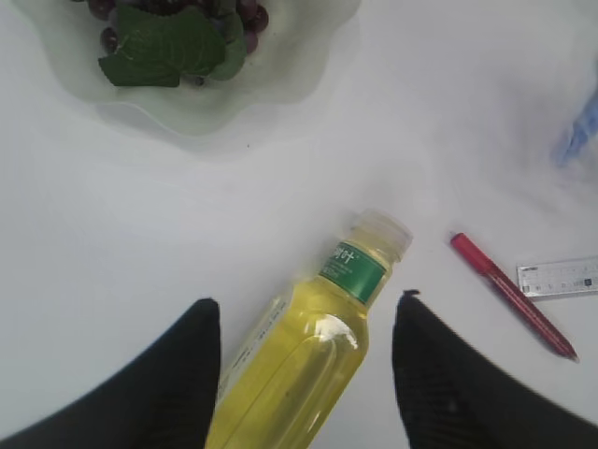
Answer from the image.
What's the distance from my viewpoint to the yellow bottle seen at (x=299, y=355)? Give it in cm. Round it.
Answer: 28 cm
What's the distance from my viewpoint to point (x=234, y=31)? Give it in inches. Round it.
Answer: 12 in
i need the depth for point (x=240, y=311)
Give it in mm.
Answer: 329 mm
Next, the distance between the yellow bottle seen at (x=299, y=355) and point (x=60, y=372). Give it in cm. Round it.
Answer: 16 cm
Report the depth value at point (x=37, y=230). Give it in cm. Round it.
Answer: 31 cm
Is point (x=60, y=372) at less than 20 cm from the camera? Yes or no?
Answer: No
